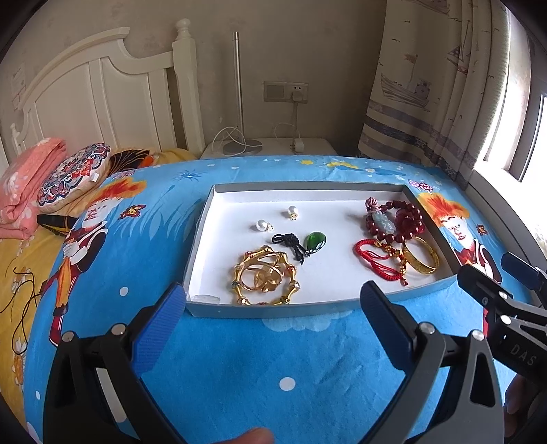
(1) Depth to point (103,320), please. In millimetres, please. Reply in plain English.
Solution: Seen from the camera, point (103,320) lies at a depth of 158 millimetres.
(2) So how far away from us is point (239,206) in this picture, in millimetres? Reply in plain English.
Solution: As far as I can tell, point (239,206) is 289 millimetres from the camera.
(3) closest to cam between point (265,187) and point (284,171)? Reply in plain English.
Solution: Of point (265,187) and point (284,171), the shallower in depth is point (265,187).
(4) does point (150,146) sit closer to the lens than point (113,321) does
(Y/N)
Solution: N
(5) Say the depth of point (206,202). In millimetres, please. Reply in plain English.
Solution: In camera coordinates, point (206,202) has a depth of 249 millimetres.
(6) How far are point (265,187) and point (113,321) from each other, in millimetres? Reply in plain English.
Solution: Point (265,187) and point (113,321) sit about 253 millimetres from each other.
